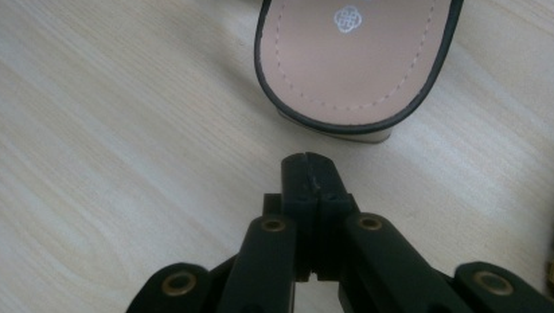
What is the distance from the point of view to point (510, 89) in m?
0.119

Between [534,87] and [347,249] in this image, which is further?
[534,87]

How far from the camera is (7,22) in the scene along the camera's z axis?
0.150m

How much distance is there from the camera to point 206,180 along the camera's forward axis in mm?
136

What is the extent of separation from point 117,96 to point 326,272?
0.415 feet

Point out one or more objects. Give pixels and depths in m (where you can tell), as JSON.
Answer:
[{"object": "sandal", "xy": [357, 57]}, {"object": "table", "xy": [94, 130], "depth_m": 0.144}]

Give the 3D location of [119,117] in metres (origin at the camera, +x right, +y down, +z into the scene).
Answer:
(-0.077, -0.019, 0.142)

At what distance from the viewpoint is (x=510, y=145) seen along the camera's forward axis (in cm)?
11.9

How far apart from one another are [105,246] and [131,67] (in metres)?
0.089

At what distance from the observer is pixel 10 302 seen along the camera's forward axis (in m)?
0.150

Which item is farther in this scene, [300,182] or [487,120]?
[487,120]

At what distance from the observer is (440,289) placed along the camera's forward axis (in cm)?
5.1

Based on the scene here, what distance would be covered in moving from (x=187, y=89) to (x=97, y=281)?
0.105 meters

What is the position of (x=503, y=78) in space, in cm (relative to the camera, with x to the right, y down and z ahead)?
(9.4, -3.2, 12.0)

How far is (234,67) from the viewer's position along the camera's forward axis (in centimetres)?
13.5

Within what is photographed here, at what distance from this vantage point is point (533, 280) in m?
0.119

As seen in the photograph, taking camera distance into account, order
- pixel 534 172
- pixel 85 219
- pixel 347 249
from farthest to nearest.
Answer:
pixel 85 219 > pixel 534 172 > pixel 347 249

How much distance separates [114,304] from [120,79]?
0.110 metres
